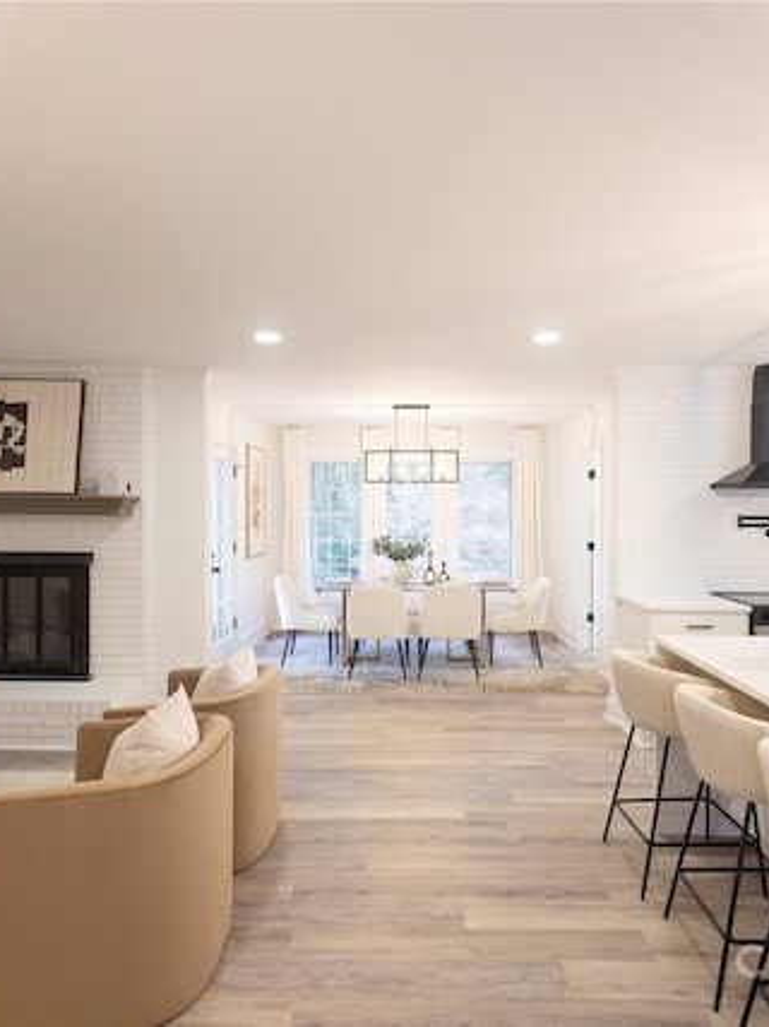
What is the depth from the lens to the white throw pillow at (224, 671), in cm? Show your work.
Edges: (191, 697), (257, 660)
Actual size across the view ≈ 34.3 cm
Apparent size = √((257 − 191)² + (697 − 660)²) = 76 px
Focal length ≈ 670 px
Depth = focal length × actual size / apparent size = 670 × 34.3 / 76 = 302.4 cm
